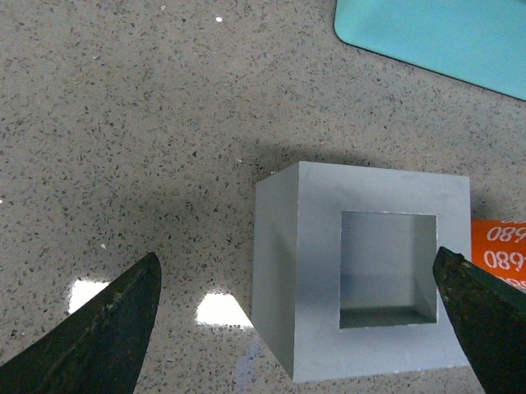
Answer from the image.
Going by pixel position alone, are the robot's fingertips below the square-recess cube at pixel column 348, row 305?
No.
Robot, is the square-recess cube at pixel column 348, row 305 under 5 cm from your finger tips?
No.
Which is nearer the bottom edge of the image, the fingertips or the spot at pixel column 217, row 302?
The spot at pixel column 217, row 302.
